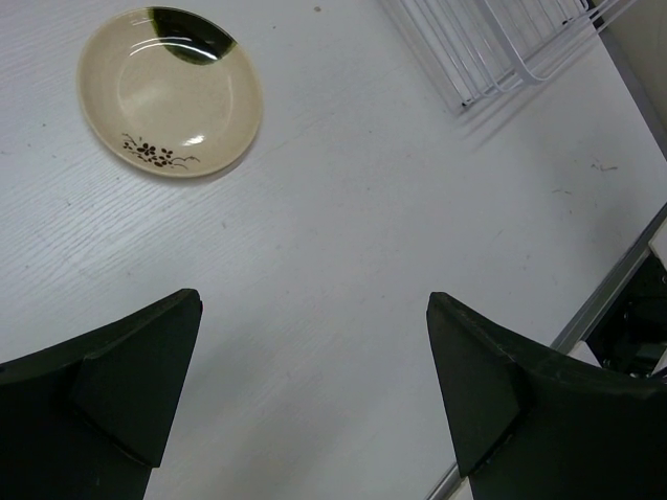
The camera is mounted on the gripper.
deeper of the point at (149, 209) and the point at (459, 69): The point at (459, 69).
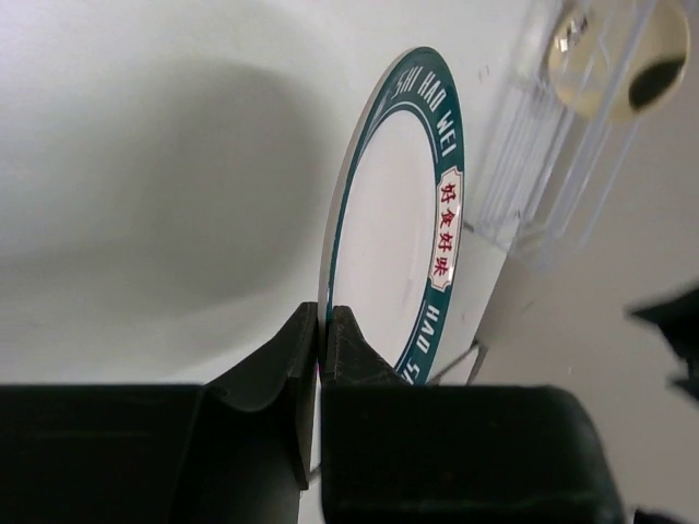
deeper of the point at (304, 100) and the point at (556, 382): The point at (556, 382).
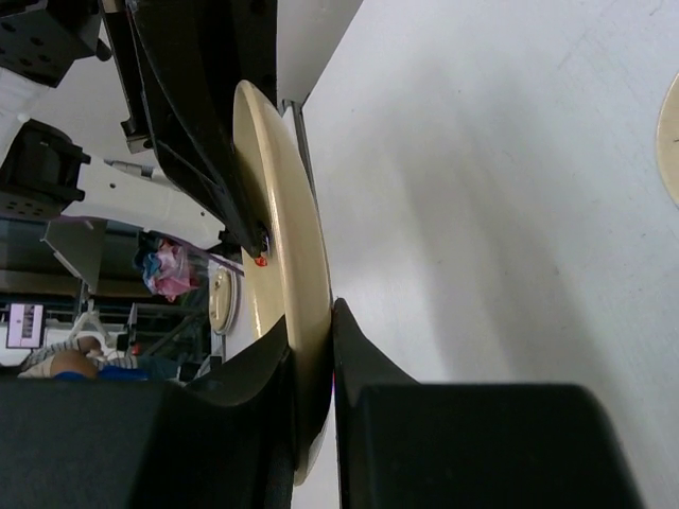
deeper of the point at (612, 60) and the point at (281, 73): The point at (281, 73).
